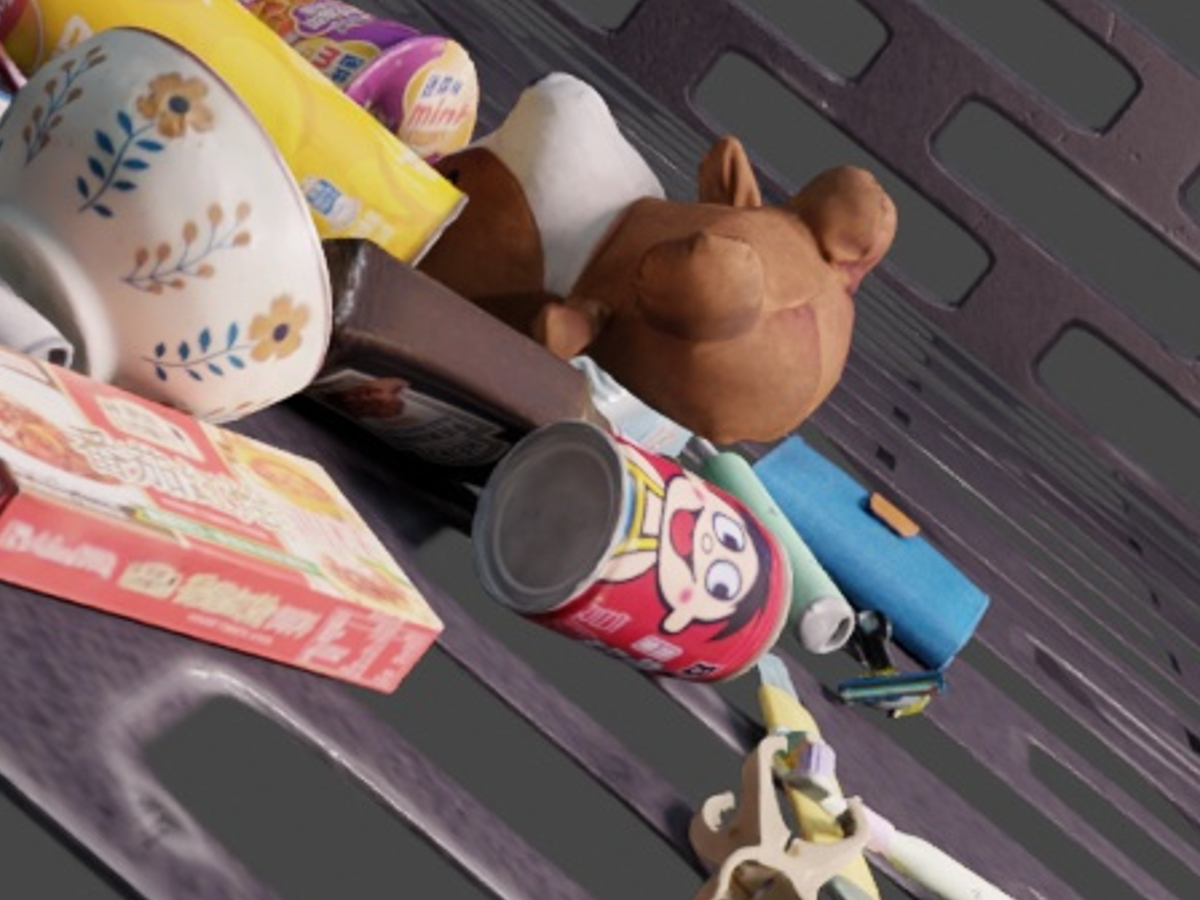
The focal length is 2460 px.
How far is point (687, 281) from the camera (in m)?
0.854
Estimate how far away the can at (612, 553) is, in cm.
80.9
